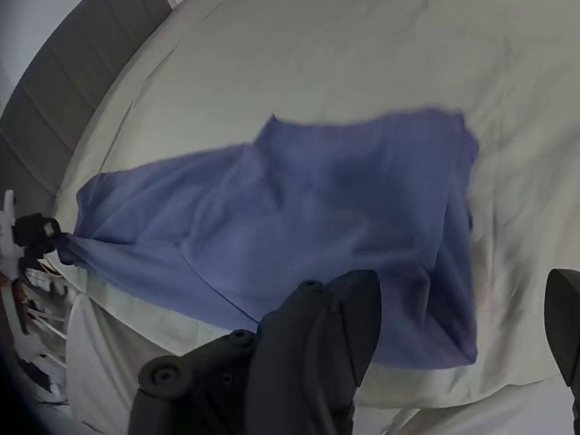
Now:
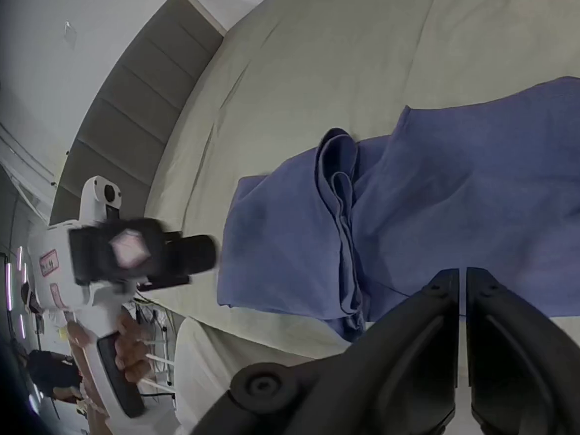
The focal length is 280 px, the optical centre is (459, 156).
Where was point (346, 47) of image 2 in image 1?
[257, 45]
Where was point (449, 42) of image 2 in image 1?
[343, 55]
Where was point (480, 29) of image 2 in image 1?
[375, 46]
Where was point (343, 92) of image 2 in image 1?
[238, 90]
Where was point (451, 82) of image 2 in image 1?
[328, 96]
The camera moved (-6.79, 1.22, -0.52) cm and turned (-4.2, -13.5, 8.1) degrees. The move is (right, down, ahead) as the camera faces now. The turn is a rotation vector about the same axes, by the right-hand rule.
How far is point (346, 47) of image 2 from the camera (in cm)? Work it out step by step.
Match in image 1: (257, 45)
Lens distortion: too large to triangulate
Depth ≈ 38.6 cm
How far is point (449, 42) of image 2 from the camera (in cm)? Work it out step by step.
Match in image 1: (343, 55)
Lens distortion: too large to triangulate
Depth ≈ 31.5 cm
